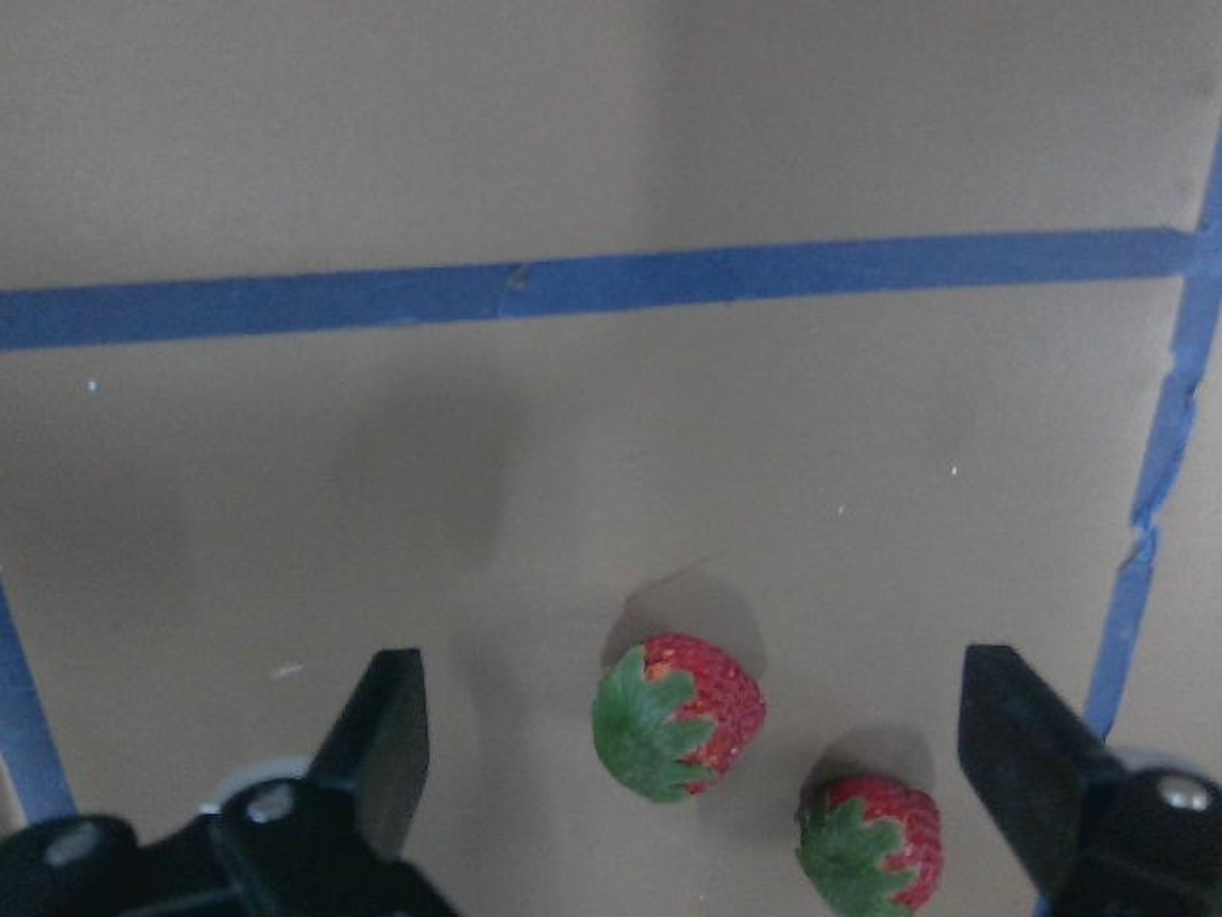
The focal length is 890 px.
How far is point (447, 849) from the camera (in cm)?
20.2
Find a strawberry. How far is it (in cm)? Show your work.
Position in the image: (676, 711)
Edges: (616, 779), (727, 655)
Apparent size = sqrt((727 - 616)^2 + (779 - 655)^2) = 166 px
Physical size ≈ 3.2 cm
Depth = focal length * physical size / apparent size = 890 * 3.2 / 166 = 17.2 cm
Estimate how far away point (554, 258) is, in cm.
15.5
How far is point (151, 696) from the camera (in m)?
0.17
